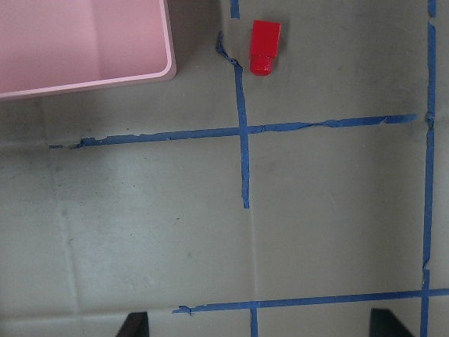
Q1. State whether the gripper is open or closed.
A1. The gripper is open.

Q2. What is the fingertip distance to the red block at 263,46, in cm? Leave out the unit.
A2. 33.6

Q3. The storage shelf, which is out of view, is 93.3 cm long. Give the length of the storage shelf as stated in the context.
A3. 93.3 cm

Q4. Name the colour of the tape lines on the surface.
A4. Blue

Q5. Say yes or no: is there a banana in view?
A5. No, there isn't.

